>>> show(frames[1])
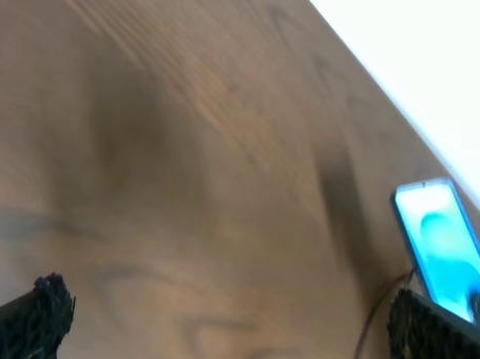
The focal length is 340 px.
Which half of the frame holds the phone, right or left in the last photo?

Right.

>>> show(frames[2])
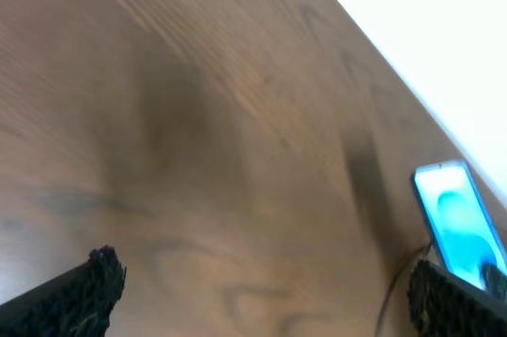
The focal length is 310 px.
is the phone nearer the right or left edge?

Right.

